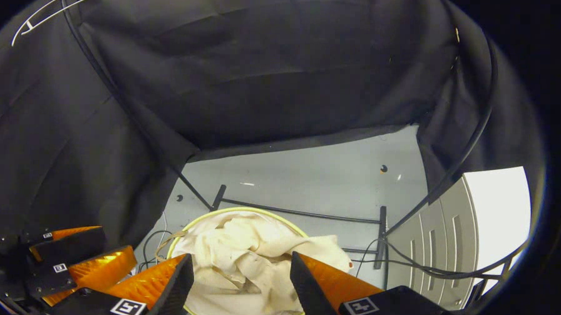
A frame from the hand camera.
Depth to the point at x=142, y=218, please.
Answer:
Roughly 1.004 m from the viewpoint.
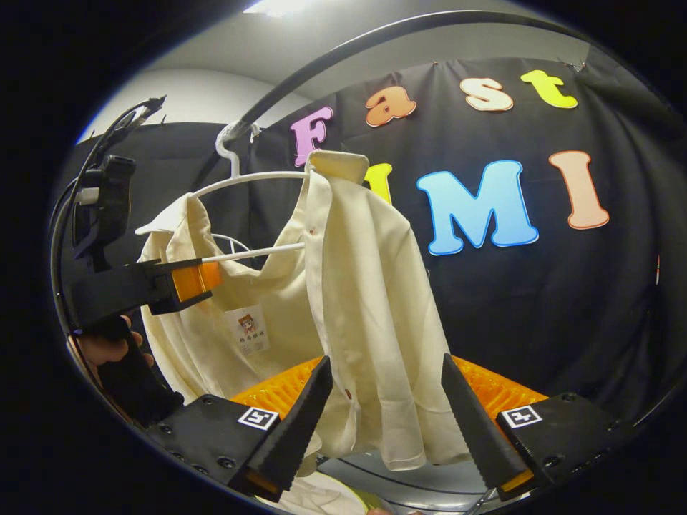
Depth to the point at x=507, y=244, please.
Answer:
Roughly 0.581 m from the viewpoint.
